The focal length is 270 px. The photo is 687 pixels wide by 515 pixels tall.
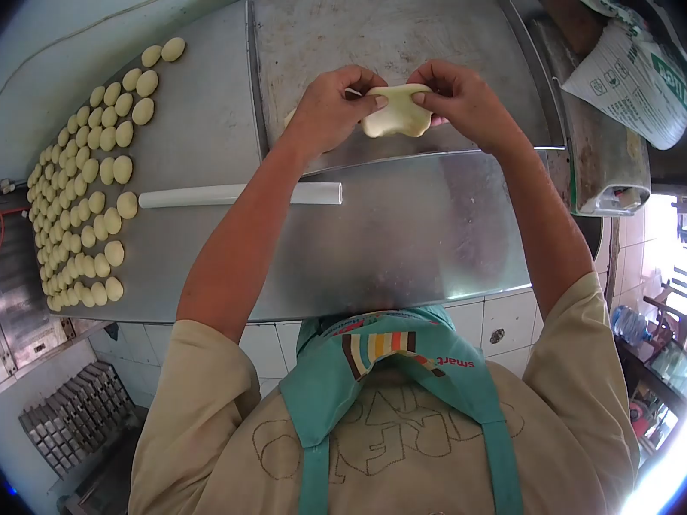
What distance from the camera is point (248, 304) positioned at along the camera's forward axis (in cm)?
27.9

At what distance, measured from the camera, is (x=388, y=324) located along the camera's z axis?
1.040 feet

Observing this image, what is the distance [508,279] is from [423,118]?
31.6 centimetres

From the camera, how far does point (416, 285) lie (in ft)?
1.383

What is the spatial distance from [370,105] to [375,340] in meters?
0.279

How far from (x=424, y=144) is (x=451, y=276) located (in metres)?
0.231

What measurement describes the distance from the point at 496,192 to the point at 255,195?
363 mm

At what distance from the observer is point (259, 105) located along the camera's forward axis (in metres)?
0.368

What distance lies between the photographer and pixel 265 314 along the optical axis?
46.2 cm

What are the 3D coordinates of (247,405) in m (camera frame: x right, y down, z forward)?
(-0.110, 0.171, 0.256)

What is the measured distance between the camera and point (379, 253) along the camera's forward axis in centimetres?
41.7

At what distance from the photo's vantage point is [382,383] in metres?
0.276

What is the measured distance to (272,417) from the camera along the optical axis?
0.689 feet

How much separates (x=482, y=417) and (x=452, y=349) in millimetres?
107

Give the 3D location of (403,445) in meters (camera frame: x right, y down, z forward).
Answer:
(0.050, 0.157, 0.175)

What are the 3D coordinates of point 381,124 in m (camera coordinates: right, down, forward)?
(0.052, -0.180, 0.323)

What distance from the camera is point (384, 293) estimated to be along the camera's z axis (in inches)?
17.07
